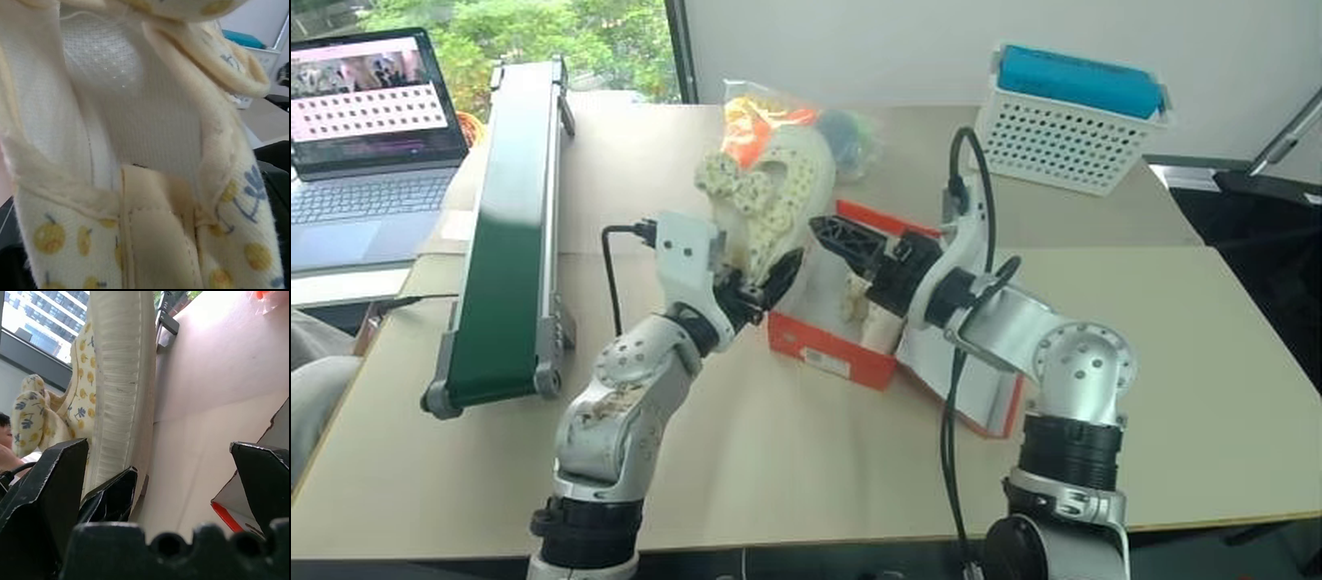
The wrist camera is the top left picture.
Comparing the surface at <244, 86> and the shoe @ <134, 157>, the more distant object is the shoe @ <134, 157>.
Relative to the camera, the surface at <85, 65> sits at a depth of 0.078 m.
The camera depth at the surface at <15, 200> is 0.053 m.
The picture puts the surface at <109, 283> at a depth of 0.060 m.
The 3D distance between the surface at <244, 86> and the shoe @ <134, 157> comes to 0.038 m.
The surface at <276, 40> has a depth from the camera of 1.030 m.
